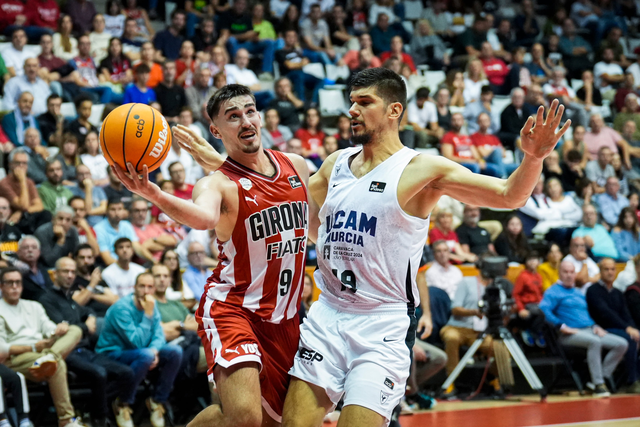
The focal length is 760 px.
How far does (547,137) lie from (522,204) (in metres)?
0.40

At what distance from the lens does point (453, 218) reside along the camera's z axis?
11836 millimetres

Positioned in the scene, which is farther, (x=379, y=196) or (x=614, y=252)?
(x=614, y=252)

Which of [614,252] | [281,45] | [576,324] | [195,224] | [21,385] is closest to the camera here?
[195,224]

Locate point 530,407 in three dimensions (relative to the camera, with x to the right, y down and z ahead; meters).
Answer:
(2.48, 2.28, 8.98)

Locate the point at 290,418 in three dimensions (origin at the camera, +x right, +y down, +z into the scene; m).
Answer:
(-0.15, 1.08, 4.02)

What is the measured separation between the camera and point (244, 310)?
4.44m

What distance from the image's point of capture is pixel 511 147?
563 inches

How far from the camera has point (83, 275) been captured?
28.2 ft

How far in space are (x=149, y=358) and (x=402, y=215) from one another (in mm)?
4568

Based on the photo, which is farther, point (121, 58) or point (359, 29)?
point (359, 29)

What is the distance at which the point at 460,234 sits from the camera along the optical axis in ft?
37.2

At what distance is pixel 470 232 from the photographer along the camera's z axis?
11.3 metres

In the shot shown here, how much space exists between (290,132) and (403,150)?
8.30 m

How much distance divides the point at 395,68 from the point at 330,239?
1009 centimetres

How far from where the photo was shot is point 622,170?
46.7 ft

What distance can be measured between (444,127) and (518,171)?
10237mm

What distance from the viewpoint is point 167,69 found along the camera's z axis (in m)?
12.0

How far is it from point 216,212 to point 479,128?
35.0ft

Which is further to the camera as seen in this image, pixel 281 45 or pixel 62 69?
pixel 281 45

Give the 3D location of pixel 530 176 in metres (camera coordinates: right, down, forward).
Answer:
(1.05, -0.19, 3.80)

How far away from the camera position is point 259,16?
14.6 metres

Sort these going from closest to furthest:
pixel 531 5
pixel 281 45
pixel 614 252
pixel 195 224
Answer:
pixel 195 224 → pixel 614 252 → pixel 281 45 → pixel 531 5
